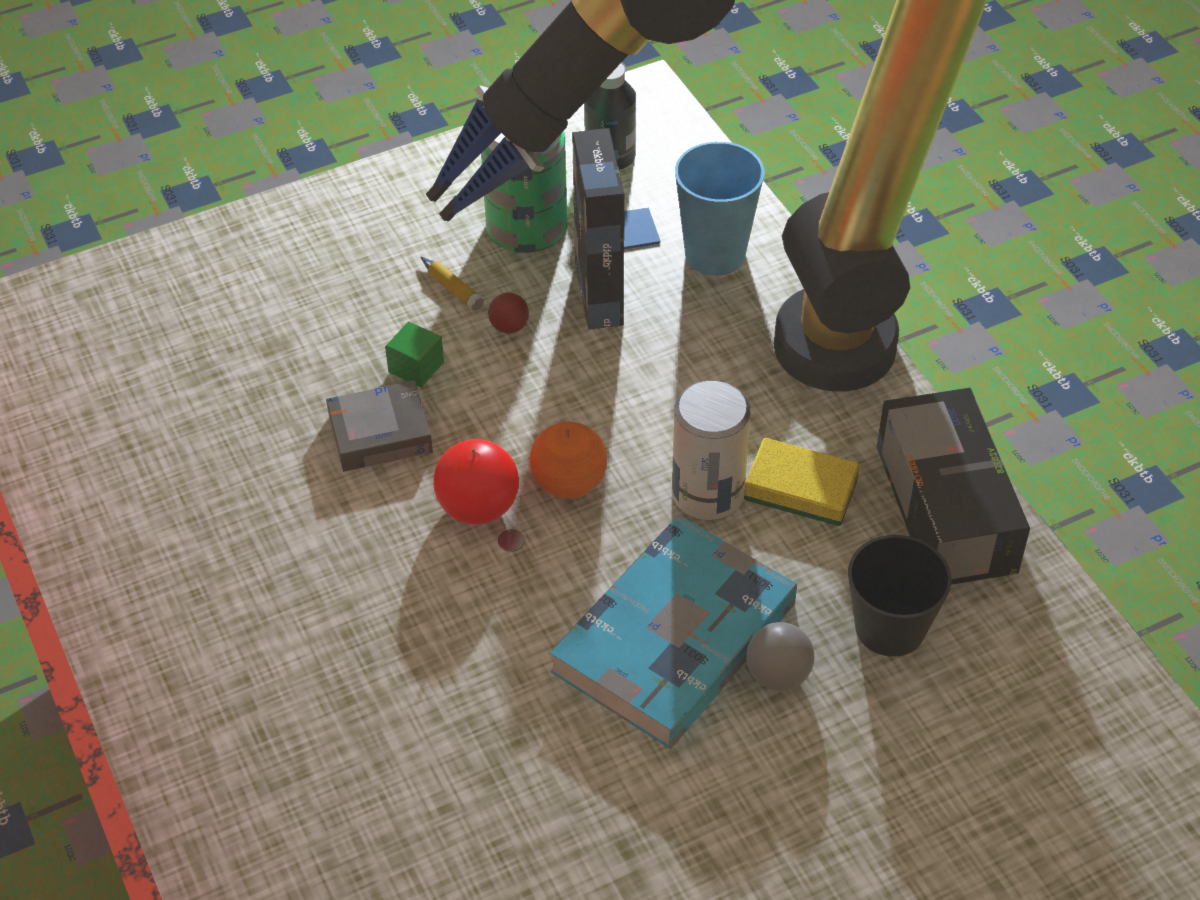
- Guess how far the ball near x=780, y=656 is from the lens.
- 1.62 m.
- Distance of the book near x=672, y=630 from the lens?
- 1.67 m.
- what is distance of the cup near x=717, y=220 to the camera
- 1.91 m.
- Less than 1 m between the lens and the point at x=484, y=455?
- No.
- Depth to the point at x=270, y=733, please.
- 1.64 m.
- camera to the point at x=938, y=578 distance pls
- 1.67 m.
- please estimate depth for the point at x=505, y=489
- 1.74 m.
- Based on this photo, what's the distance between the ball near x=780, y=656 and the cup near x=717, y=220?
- 0.49 m.
